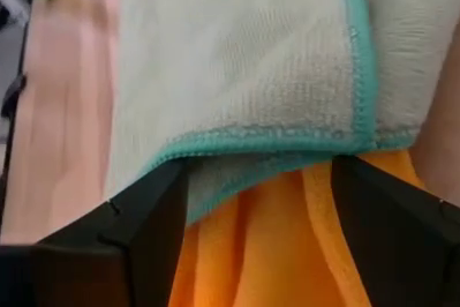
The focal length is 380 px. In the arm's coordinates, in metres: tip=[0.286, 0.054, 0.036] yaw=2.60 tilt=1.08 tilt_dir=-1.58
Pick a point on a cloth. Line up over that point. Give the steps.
Cloth: at (265, 257)
Going straight down, the gripper lands at: (281, 177)
Error right in the image ≈ -0.025 m
Error up in the image ≈ -0.019 m
Image right, in the arm's axes = (cos(yaw), sin(yaw)) = (cos(2.60), sin(2.60)) = (-0.857, 0.516)
Image up, in the arm's axes = (-sin(yaw), cos(yaw)) = (-0.516, -0.857)
Move = error right × image right + error up × image up = -0.025 × (-0.857, 0.516) + (-0.019) × (-0.516, -0.857) = (0.031, 0.003) m
Goal = tip + move = (0.286, 0.054) + (0.031, 0.003) = (0.317, 0.057) m
Distance to move = √(0.031² + 0.003²) = 0.031 m
Lined up already (within 0.02 m)? 0.031 ≥ 0.02, so no
